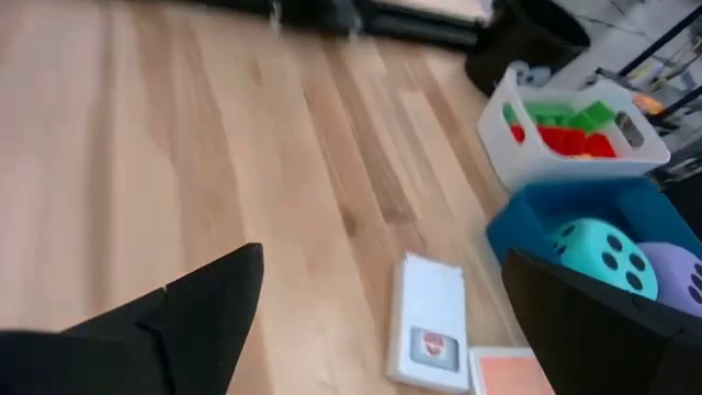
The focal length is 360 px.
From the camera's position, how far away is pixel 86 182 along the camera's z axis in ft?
0.85

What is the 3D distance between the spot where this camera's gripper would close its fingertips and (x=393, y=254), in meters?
0.22

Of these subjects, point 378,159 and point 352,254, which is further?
point 378,159

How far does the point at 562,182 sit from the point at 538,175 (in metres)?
0.03

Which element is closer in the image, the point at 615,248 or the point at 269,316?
the point at 269,316

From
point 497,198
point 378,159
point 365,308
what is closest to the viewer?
point 365,308

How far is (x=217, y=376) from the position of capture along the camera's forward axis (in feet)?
0.26

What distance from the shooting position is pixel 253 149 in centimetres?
33.1

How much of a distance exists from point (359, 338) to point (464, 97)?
388 millimetres

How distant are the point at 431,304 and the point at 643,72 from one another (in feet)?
12.85

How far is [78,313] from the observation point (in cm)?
21.7

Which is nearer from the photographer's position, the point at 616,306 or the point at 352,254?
the point at 616,306

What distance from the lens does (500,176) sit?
434mm

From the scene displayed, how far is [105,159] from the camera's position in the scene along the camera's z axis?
0.898ft

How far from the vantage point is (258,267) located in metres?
0.10

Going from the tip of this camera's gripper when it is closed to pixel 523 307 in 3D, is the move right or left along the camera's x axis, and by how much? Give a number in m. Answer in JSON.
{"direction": "right", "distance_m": 0.036}

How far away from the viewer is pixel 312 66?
0.42 m

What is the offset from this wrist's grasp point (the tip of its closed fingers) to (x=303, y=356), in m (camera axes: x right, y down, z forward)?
(-0.045, 0.093, 0.144)

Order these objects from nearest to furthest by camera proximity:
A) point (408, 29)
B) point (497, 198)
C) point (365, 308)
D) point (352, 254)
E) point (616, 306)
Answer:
point (616, 306) → point (365, 308) → point (352, 254) → point (497, 198) → point (408, 29)

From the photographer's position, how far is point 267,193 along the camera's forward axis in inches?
12.28

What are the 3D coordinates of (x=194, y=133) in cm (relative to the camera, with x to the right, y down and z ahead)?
(-13.9, -5.8, 31.6)

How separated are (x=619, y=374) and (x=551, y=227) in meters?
0.41

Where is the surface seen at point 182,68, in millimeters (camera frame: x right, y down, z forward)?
(-167, -129, 350)

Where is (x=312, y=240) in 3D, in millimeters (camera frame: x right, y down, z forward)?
(-33, 36, 304)

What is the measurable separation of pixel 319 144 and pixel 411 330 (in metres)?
0.20

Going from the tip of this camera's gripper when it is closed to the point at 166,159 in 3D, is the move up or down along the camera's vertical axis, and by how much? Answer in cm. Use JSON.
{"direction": "up", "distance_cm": 5.1}

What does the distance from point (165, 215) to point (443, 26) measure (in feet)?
1.69
